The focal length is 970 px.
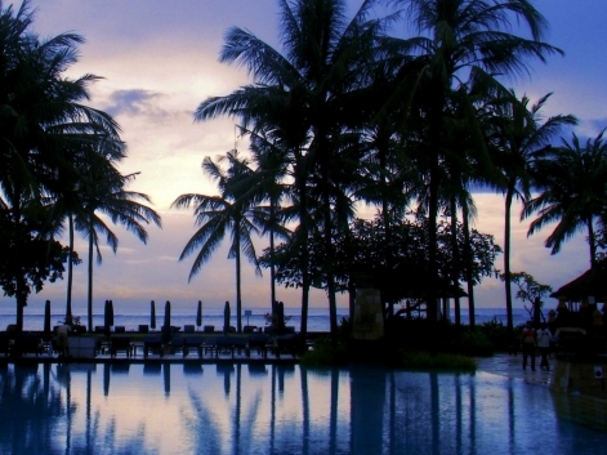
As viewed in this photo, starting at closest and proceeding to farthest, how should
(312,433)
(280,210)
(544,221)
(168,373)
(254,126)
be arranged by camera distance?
(312,433) < (168,373) < (254,126) < (280,210) < (544,221)

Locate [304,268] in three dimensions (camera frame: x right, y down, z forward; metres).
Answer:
(0.01, 1.03, 24.68)

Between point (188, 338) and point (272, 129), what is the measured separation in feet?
21.3

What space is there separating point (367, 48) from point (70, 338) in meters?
10.8

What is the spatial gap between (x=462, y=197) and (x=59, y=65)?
11.5 metres

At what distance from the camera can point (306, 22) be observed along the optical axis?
24.5 metres

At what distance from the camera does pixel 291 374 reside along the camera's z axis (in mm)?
21410

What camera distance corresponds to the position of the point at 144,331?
32.8m

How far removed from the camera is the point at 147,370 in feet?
73.7

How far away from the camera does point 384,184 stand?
2489cm

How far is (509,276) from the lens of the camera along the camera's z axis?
3491cm

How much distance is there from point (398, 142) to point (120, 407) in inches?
464

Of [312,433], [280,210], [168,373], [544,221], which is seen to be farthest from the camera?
[544,221]

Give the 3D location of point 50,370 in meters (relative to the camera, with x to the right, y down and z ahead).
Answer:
(-5.75, 3.26, 21.77)

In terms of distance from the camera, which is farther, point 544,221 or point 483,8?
point 544,221

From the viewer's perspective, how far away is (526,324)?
2897 cm

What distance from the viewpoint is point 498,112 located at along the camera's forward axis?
25.6 metres

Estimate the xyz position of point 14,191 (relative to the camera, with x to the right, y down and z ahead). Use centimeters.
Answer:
(-732, -90, 2394)

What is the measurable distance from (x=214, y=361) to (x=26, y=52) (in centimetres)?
948

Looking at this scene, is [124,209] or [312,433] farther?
[124,209]

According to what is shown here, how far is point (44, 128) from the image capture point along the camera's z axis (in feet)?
81.9

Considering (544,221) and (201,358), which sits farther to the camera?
(544,221)

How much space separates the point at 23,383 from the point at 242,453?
9173mm
